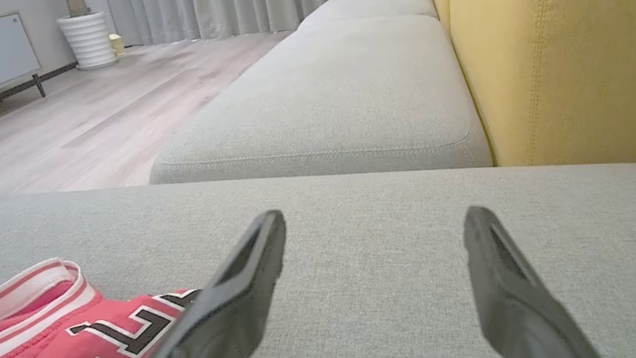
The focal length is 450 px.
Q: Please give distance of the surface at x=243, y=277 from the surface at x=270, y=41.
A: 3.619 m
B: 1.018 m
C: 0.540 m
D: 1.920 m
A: A: 3.619 m
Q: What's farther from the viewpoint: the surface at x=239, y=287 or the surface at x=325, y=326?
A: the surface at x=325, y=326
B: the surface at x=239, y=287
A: A: the surface at x=325, y=326
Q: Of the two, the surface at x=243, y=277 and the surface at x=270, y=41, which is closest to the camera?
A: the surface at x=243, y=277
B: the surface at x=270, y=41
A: A: the surface at x=243, y=277
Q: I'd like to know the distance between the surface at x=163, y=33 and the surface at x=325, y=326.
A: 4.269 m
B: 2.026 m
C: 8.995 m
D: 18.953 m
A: A: 4.269 m
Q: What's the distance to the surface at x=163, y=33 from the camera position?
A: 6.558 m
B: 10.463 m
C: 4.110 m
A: C: 4.110 m
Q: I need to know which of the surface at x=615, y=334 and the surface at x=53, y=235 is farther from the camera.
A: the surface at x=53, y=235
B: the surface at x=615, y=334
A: A: the surface at x=53, y=235
